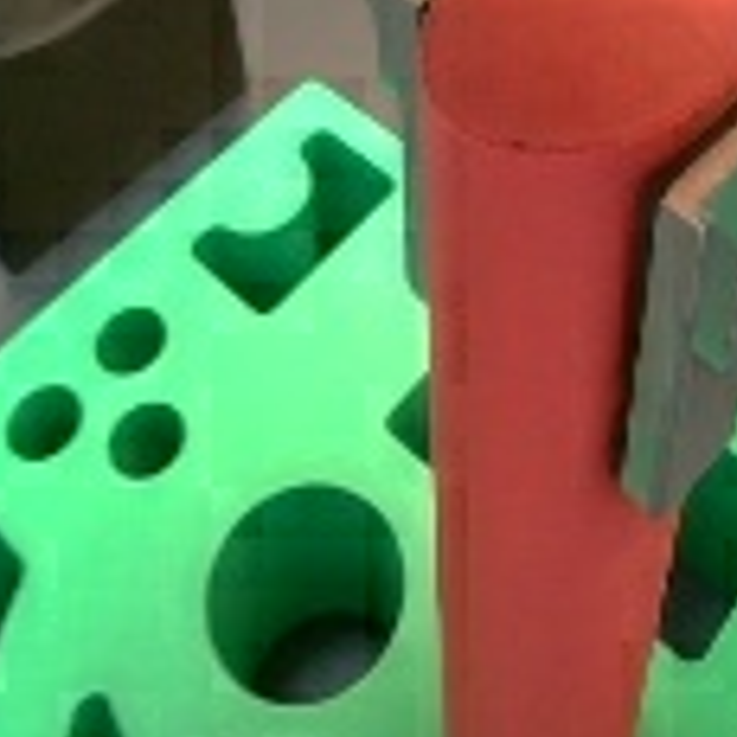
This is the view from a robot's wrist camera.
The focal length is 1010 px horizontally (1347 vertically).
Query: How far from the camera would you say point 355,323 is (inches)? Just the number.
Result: 12.3
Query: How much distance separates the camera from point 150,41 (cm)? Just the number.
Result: 41.9
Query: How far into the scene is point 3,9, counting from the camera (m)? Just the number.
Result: 0.463
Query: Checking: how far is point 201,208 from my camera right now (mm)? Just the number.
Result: 346
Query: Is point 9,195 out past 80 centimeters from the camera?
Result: No
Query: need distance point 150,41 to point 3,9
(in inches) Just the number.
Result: 3.3
